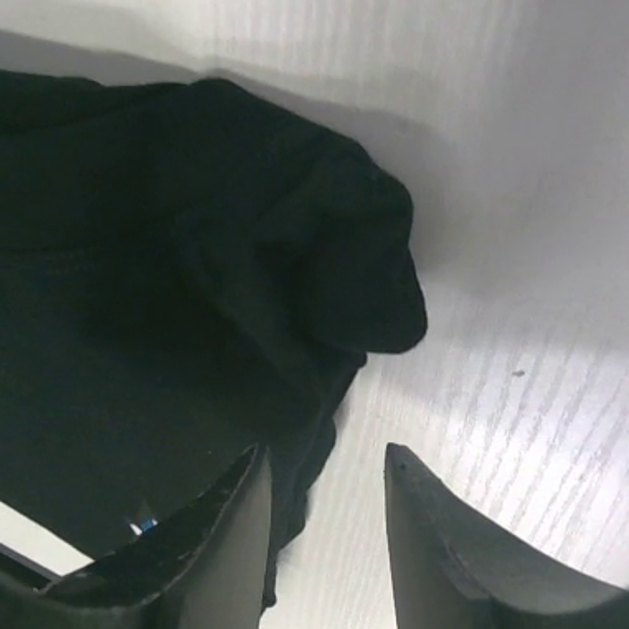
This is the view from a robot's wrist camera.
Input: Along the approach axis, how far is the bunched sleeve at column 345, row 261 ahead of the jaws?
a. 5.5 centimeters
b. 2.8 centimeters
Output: b
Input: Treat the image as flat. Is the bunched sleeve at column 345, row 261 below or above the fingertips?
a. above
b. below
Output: a
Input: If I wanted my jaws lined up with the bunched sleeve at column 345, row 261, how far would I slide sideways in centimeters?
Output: 0.4 centimeters to the right
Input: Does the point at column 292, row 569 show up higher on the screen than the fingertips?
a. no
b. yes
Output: a
